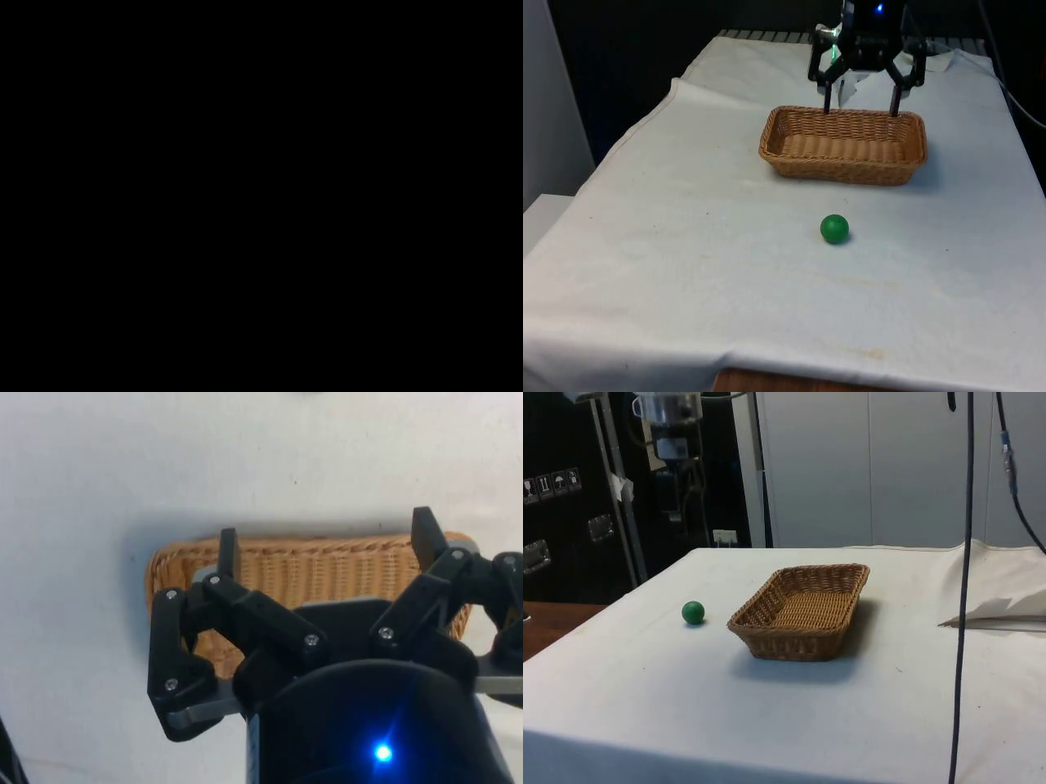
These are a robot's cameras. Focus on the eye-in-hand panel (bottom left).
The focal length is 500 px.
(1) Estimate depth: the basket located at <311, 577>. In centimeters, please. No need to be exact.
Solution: I'd say 49 centimeters.
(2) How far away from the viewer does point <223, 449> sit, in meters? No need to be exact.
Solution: I'd say 0.42 meters.
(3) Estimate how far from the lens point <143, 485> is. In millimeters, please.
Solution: 436 millimeters from the camera.
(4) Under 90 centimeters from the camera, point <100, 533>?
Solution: Yep.
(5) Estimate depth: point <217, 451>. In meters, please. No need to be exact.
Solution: The depth is 0.42 meters.
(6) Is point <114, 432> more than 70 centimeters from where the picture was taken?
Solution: Nope.
